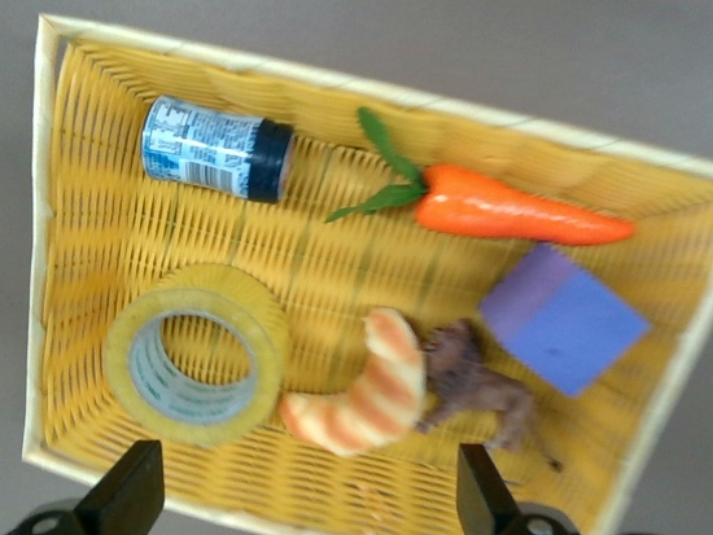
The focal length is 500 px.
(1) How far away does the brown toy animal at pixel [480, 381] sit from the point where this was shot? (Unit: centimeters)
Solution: 33.8 centimeters or so.
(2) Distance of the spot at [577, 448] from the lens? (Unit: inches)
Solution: Around 13.8 inches.
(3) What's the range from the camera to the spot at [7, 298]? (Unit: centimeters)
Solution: About 36.0 centimeters.
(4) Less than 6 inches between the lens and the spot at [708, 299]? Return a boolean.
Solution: False
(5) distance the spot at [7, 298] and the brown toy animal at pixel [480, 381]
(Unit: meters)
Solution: approx 0.345 meters
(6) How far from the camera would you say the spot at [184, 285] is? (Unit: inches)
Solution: Somewhere near 12.2 inches.
